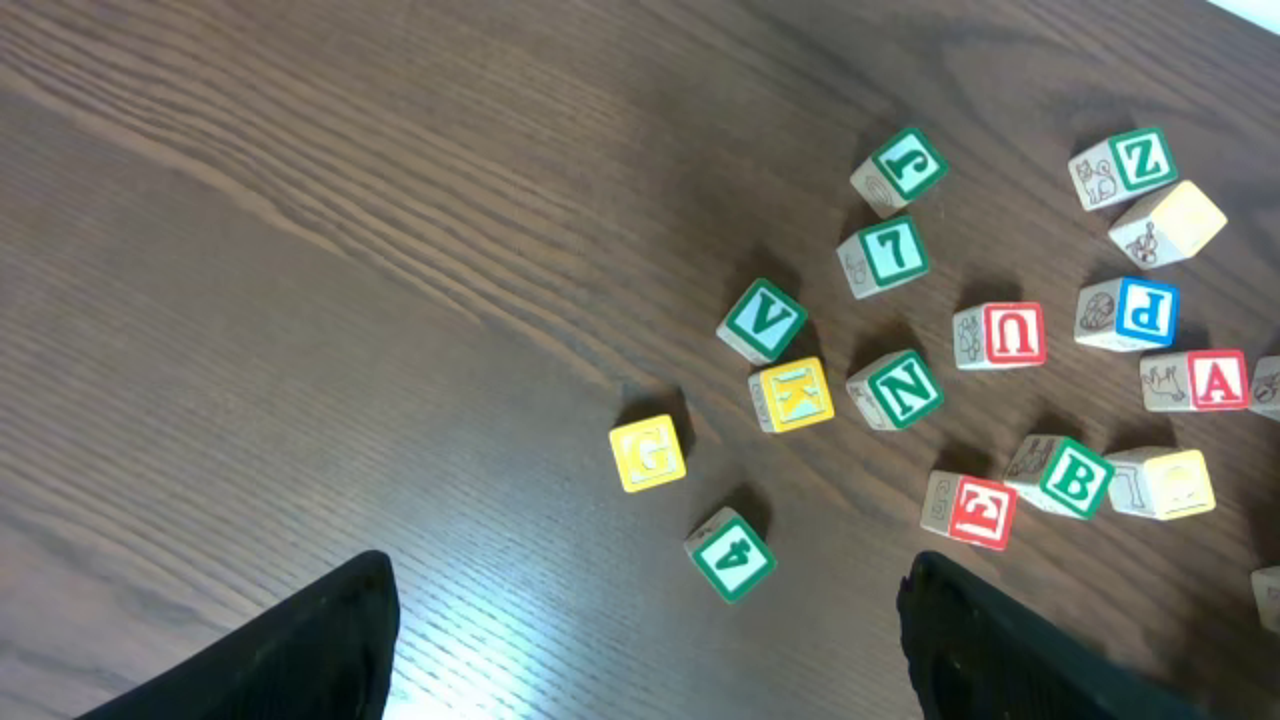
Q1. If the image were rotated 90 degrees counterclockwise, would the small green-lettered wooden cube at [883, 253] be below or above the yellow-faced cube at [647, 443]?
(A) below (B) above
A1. (B) above

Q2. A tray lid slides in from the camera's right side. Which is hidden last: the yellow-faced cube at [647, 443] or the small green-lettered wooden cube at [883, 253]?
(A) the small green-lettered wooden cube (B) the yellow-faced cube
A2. (B) the yellow-faced cube

